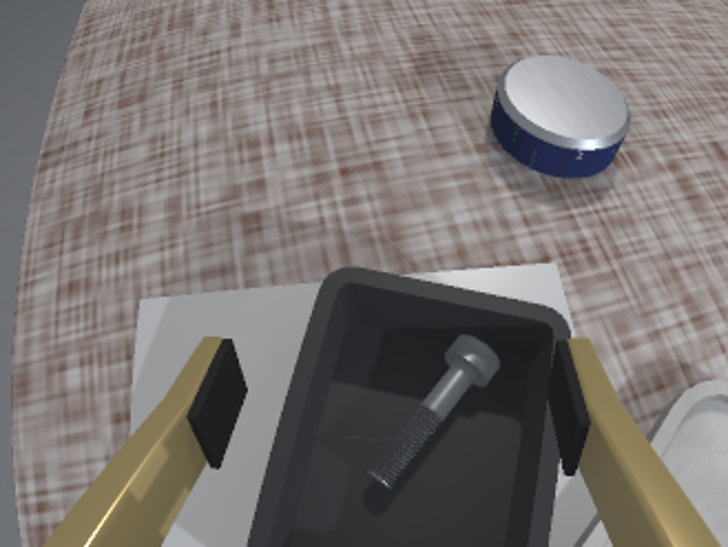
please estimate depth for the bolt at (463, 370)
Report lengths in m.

That's 0.216 meters.

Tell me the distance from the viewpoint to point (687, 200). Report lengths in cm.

That's 28.7 centimeters.

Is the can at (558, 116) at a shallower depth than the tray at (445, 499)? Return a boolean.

false

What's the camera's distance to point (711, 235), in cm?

Around 27.3 centimeters.

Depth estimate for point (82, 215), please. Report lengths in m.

It's roughly 0.297 meters from the lens.

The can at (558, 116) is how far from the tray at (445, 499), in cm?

roughly 21.2 centimeters

